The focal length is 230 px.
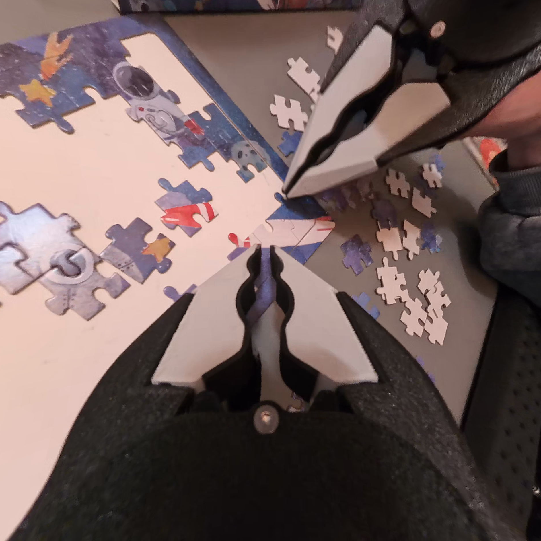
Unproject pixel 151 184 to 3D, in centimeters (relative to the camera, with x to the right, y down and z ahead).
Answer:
(-7.7, -5.6, 14.9)

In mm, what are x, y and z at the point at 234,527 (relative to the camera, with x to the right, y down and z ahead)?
(-6, 42, 38)

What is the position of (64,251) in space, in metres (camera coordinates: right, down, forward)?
(-0.111, -0.010, 0.124)

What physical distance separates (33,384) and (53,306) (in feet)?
0.120

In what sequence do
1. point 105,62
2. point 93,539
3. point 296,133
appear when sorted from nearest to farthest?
point 93,539 → point 105,62 → point 296,133

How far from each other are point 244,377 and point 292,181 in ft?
0.464

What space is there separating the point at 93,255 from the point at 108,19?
0.542 feet

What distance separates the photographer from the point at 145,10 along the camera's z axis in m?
0.164

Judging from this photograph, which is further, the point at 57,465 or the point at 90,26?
the point at 90,26

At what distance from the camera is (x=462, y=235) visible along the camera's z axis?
0.292 metres

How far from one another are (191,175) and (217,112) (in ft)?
0.198

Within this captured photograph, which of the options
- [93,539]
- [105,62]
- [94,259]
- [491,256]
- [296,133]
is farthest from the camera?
[491,256]

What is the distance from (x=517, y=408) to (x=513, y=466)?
0.052m

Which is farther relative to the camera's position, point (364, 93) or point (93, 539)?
point (364, 93)

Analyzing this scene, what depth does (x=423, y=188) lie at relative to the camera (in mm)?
275

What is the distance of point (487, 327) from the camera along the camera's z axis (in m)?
0.277

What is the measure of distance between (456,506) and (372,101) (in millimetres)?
182

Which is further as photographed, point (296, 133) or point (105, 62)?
point (296, 133)

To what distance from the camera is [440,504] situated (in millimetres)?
41

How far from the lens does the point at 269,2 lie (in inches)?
8.43

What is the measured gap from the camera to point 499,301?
293 mm

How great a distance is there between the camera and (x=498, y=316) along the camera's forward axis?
0.922 feet

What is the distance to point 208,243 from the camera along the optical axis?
157 millimetres
